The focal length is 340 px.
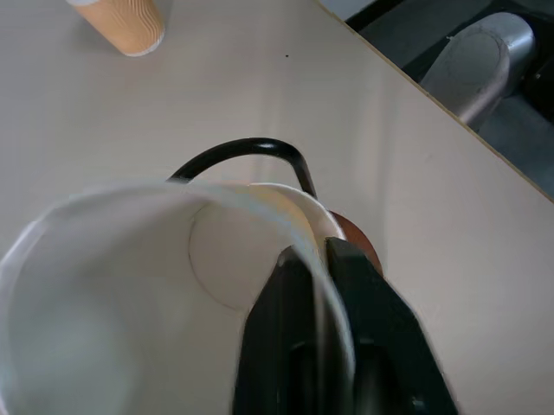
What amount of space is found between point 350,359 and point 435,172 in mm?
209

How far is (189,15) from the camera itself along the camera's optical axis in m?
0.326

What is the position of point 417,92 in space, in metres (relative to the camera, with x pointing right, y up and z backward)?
(0.105, 0.088, -0.255)

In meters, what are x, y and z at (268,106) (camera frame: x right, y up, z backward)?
(-0.007, 0.084, -0.279)

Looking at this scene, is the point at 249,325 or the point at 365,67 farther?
the point at 365,67

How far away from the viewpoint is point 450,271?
0.713 feet

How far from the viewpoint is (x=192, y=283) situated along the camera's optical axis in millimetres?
144

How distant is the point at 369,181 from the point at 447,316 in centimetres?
10.2

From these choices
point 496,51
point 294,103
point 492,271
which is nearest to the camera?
point 492,271

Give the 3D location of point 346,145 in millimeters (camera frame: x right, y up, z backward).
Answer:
(51, 47, -255)

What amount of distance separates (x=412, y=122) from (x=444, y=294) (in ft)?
0.406

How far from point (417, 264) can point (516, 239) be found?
6.4 cm

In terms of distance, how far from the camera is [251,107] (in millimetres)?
281

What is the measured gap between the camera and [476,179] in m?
0.231

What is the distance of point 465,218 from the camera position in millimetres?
225

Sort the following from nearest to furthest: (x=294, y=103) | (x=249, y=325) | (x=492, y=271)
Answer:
(x=249, y=325), (x=492, y=271), (x=294, y=103)

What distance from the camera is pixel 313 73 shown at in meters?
0.278

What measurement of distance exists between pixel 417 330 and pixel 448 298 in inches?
6.93

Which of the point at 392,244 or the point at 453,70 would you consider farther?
the point at 453,70

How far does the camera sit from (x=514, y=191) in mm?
225

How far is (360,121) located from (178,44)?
188mm

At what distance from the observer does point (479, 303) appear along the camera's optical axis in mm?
209
